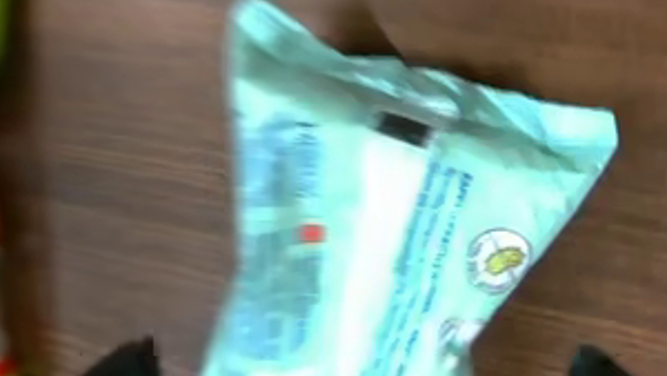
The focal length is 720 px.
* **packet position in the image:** (401, 239)
